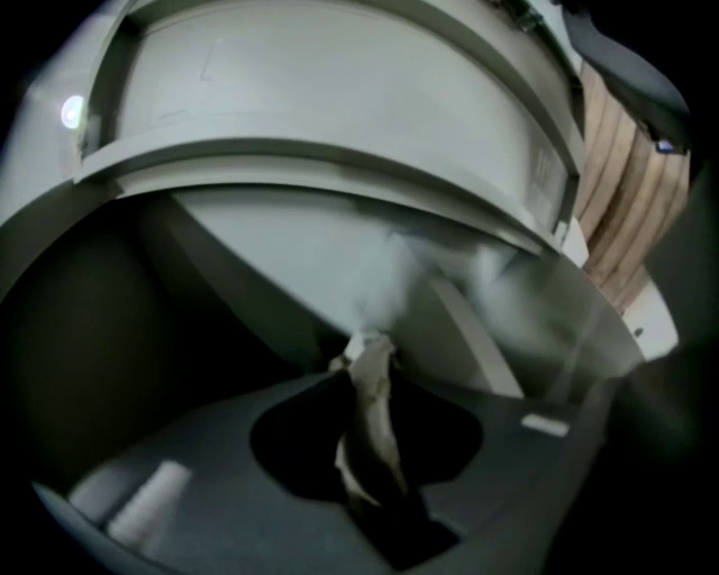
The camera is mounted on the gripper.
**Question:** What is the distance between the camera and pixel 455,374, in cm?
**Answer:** 7.4cm.

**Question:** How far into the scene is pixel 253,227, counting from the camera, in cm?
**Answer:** 10.8cm.

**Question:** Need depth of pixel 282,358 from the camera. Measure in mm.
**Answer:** 261mm.

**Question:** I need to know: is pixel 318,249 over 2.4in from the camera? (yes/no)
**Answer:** Yes.

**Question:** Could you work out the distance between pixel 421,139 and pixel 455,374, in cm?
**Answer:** 12.0cm.

